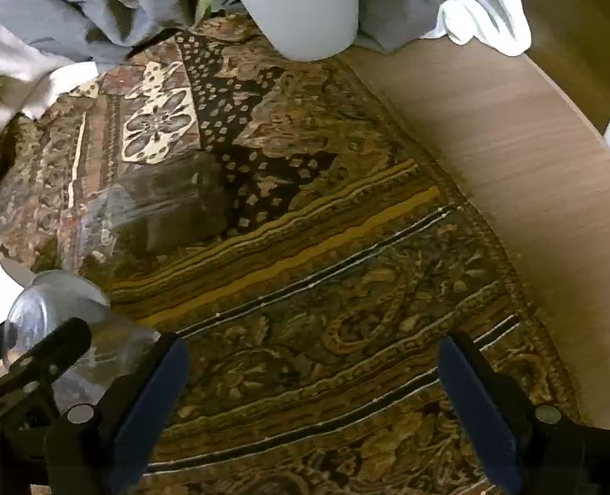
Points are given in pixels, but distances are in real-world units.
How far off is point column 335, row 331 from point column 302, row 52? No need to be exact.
12 inches.
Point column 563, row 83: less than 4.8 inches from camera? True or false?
False.
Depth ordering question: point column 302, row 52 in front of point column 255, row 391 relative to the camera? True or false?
False.
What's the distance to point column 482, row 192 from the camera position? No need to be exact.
10 inches.
